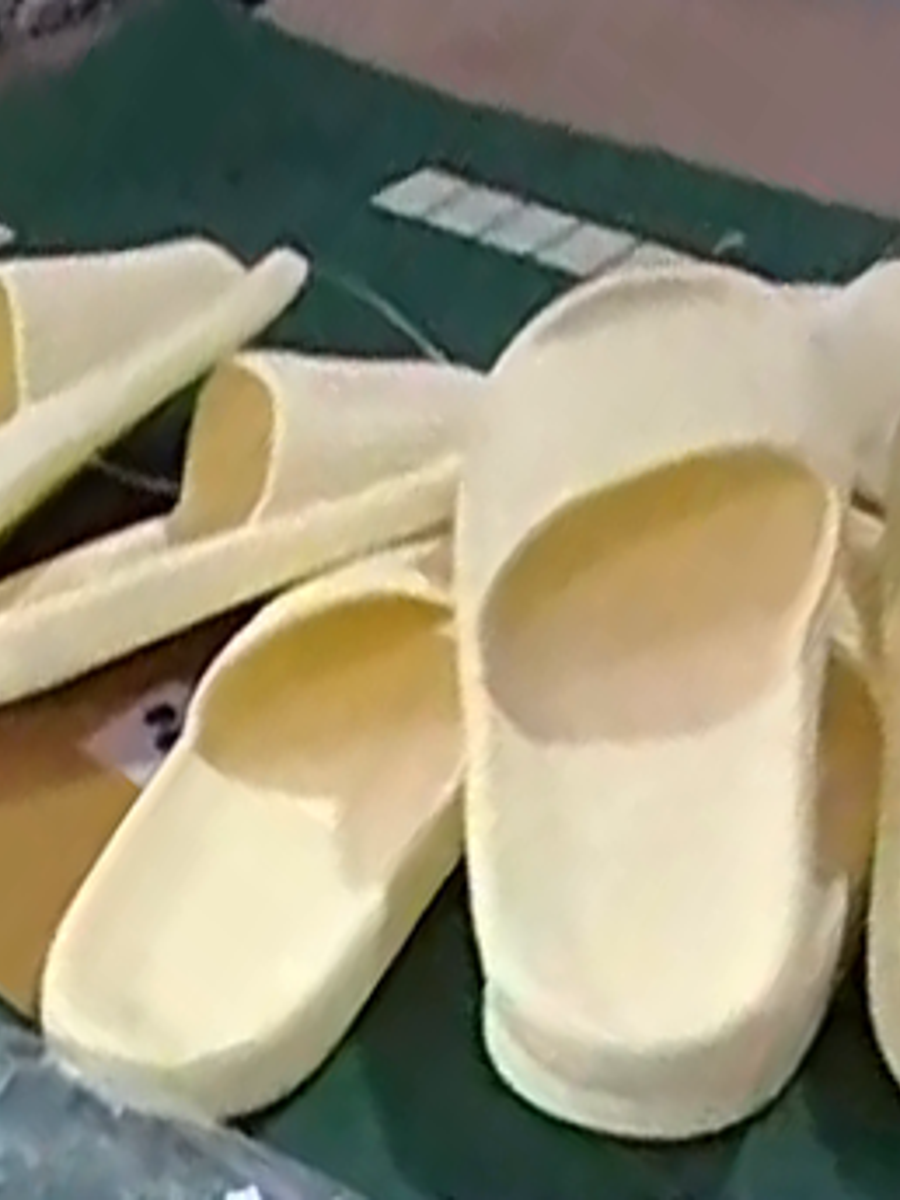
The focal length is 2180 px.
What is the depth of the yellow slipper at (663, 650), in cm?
57.8
